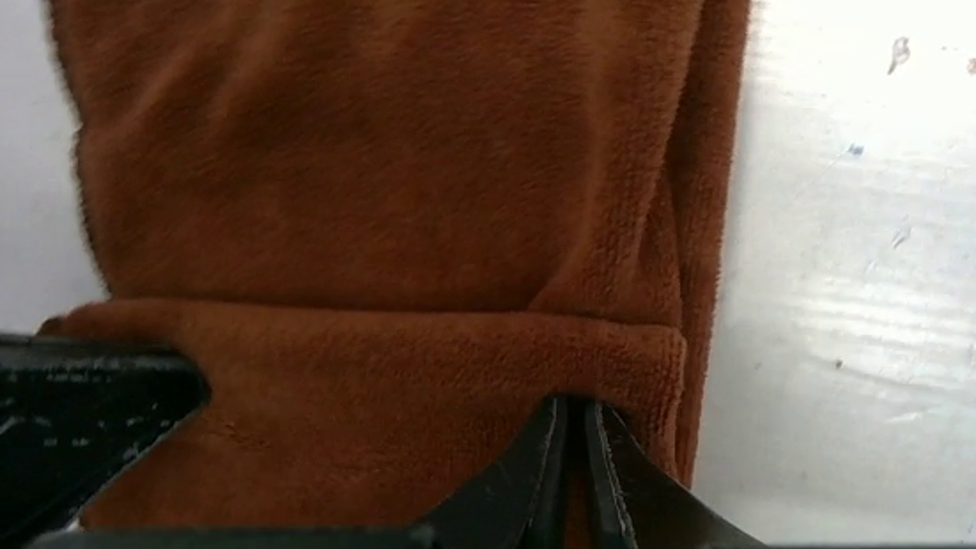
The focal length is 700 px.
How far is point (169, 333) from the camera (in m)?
0.163
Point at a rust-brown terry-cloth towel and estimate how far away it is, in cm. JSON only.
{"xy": [402, 156], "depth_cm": 15.5}
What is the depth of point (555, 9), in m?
0.142
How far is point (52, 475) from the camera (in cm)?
13.3
